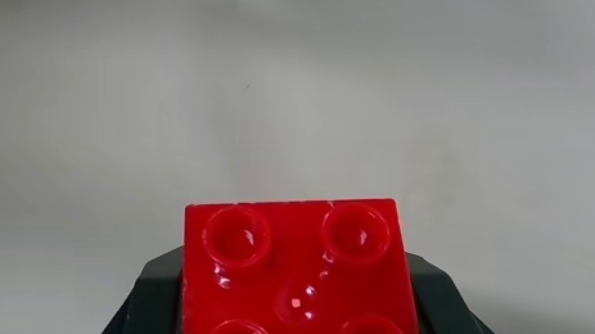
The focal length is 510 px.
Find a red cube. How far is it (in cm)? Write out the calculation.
Pixel: (305, 314)
Edges: (182, 318), (415, 311)
Span in pixels = sqrt((415 - 182)**2 + (318 - 311)**2) = 233 px
Physical span ~ 3.2 cm
Distance = focal length * physical span / span in pixels = 510 * 3.2 / 233 = 7.0 cm
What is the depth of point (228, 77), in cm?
13.5
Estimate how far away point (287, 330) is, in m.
0.067
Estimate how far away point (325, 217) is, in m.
0.071
